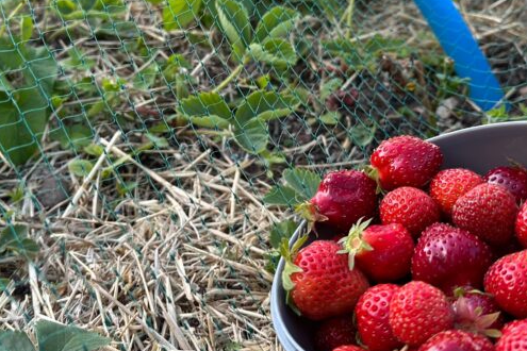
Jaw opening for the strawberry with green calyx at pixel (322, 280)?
2.4 centimetres.
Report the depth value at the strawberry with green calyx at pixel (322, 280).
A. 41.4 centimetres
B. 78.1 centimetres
A
